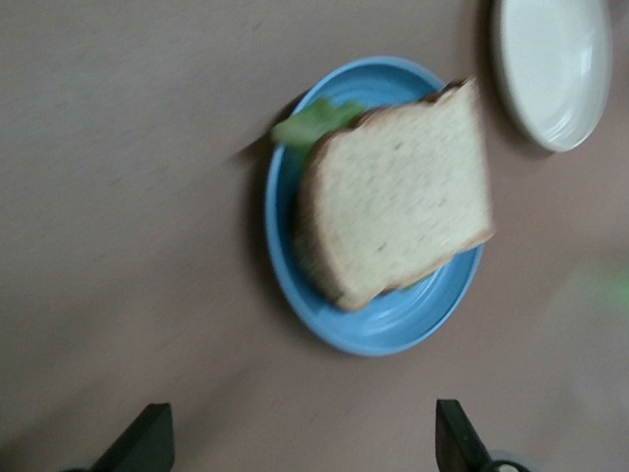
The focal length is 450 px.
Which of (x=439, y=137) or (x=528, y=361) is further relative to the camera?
(x=528, y=361)

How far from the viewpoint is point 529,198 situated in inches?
17.85

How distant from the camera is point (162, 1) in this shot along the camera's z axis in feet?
0.793

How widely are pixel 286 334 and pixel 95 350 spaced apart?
0.370 ft

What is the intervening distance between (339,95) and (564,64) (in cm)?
32.1

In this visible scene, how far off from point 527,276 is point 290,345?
290 millimetres

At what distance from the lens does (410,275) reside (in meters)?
0.284

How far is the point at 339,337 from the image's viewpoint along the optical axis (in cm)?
29.6

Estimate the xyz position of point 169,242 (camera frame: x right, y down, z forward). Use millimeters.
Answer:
(-80, 4, 248)

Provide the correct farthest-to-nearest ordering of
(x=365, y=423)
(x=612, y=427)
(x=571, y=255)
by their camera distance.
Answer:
(x=612, y=427) > (x=571, y=255) > (x=365, y=423)

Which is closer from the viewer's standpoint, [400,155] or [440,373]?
[400,155]

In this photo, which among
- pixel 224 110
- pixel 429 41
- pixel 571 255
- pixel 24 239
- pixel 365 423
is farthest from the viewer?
pixel 571 255

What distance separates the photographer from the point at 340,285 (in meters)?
0.260

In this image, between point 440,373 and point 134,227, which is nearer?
point 134,227

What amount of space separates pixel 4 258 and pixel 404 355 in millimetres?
274

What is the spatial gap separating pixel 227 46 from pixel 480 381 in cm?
36.1

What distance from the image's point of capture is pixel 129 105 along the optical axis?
0.769 feet

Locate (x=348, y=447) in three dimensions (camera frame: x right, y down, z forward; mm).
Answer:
(25, 157, 325)

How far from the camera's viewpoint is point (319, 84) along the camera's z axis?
0.275m

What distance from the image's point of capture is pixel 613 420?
1.964ft

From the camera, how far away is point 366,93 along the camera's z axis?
0.313 m

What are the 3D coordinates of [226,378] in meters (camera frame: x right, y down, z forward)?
(-0.053, 0.086, 0.270)

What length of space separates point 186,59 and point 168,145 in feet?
0.162
